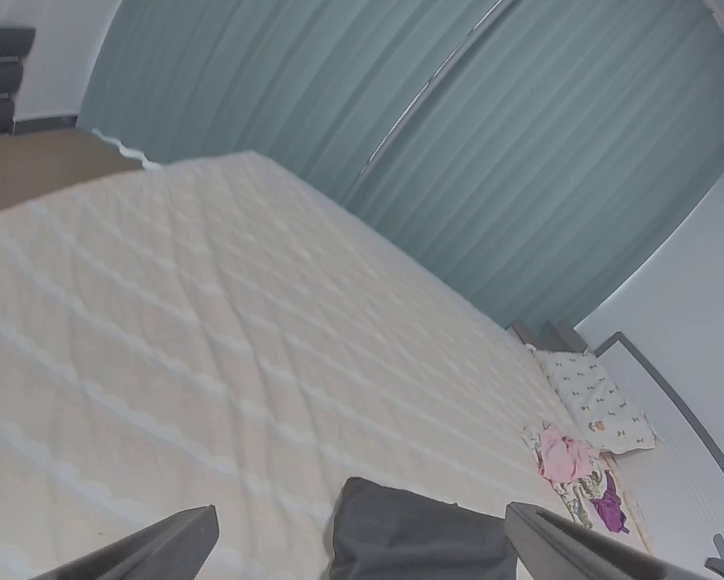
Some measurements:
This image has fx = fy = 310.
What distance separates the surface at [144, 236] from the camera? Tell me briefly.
The distance from the camera to the surface at [144, 236] is 42.1 cm.
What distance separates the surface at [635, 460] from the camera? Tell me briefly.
The distance from the camera to the surface at [635, 460] is 99.2 cm.
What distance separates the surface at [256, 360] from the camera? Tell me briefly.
The distance from the camera to the surface at [256, 360] is 37.1 cm.
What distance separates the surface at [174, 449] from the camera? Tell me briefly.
The distance from the camera to the surface at [174, 449] is 22.4 cm.
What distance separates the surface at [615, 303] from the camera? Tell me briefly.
The distance from the camera to the surface at [615, 303] is 166.2 cm.
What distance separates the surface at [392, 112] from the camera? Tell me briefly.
The distance from the camera to the surface at [392, 112] is 145.0 cm.
